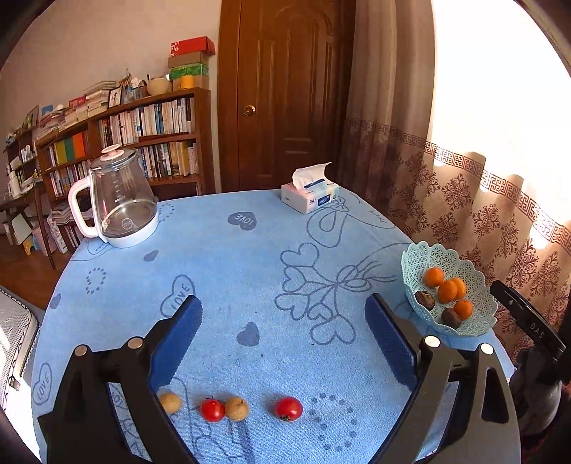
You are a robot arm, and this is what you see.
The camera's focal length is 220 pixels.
Please determine whether the spot at pixel column 419, row 175 is closer to the camera than the spot at pixel column 208, row 405. Return a boolean. Answer: false
How far away does the spot at pixel column 303, row 251 sit from the point where this was shot? Use centimeters. Leave out the unit. Answer: 40.9
Need depth of the spot at pixel column 312, row 200 from the camera. Use centimeters. Leave out the unit. Answer: 51.3
